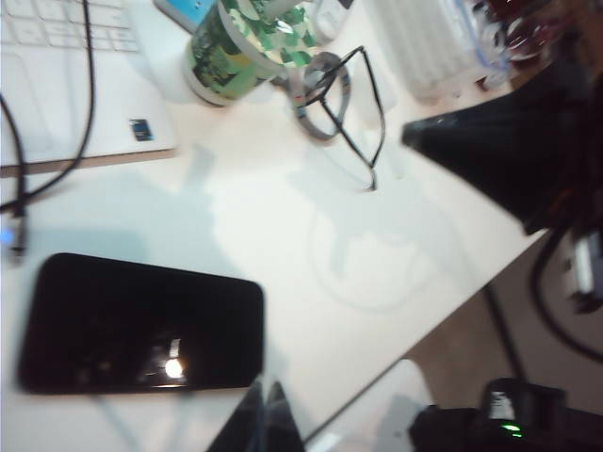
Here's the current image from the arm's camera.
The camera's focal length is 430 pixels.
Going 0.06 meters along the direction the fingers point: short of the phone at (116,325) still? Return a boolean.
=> True
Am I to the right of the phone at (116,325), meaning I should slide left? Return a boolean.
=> True
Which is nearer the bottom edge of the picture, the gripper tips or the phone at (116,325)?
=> The gripper tips
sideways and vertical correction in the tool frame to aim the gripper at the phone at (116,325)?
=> Left: 0.112 meters and down: 0.104 meters
